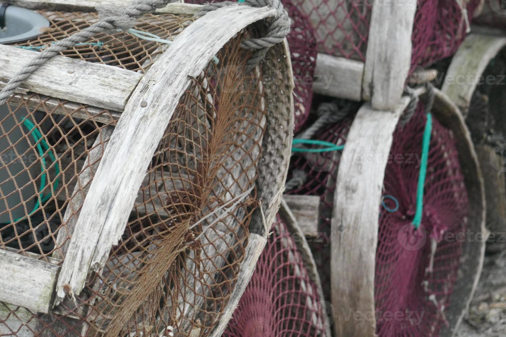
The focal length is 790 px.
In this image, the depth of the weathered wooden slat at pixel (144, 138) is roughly 83 cm.
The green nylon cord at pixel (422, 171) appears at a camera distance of 131 cm.
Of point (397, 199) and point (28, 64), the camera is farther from point (397, 199).
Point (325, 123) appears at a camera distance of 128 cm.
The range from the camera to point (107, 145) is 84 cm.
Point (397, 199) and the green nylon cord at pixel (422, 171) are 7 cm apart.
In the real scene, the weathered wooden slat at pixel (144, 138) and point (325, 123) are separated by 50 cm, point to point.
